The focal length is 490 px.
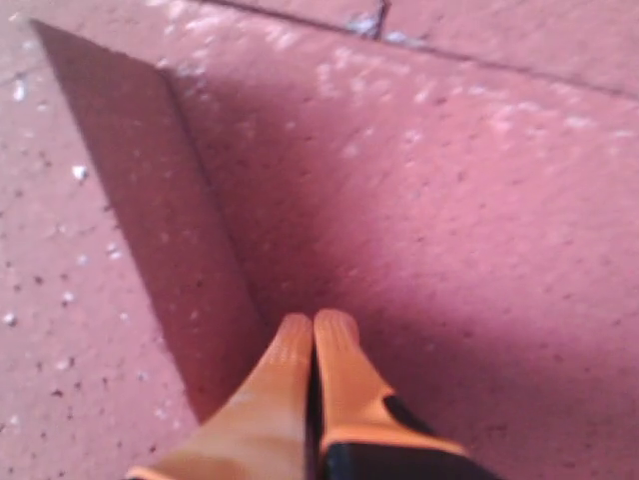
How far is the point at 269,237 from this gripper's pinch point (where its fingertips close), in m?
0.034

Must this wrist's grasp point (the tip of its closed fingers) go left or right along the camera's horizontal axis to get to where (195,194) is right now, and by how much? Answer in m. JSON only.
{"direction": "left", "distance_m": 0.031}

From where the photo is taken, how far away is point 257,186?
136mm

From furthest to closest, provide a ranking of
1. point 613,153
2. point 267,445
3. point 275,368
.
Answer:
1. point 613,153
2. point 275,368
3. point 267,445

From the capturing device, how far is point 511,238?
0.128m

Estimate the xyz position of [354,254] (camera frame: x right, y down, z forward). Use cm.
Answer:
(1.0, 1.0, 13.4)

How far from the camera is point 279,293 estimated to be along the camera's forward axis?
139mm

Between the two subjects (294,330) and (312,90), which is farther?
(312,90)

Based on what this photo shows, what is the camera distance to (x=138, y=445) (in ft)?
0.326

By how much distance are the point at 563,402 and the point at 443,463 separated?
86mm

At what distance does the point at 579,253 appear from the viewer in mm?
126

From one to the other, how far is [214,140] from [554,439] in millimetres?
122

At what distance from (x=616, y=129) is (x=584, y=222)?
2.4cm

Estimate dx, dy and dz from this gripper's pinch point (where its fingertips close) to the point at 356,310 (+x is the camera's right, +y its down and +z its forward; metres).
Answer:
(0.011, -0.007, 0.016)

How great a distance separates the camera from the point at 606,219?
124 mm

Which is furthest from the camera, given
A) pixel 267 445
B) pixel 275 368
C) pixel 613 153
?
pixel 613 153

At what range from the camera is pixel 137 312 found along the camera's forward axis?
0.309ft

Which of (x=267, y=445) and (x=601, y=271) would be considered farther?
(x=601, y=271)

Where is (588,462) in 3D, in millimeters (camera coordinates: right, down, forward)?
(72, 65, 132)

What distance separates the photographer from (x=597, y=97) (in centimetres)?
12.1

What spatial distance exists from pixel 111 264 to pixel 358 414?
2.08 inches

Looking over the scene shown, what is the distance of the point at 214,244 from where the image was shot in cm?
12.9

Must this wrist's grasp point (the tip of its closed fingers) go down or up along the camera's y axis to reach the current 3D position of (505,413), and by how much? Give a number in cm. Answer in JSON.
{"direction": "down", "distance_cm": 2.1}

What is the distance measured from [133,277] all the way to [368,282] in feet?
0.212

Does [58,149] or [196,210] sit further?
[196,210]

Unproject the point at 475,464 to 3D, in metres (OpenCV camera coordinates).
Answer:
(0.020, 0.031, 0.064)
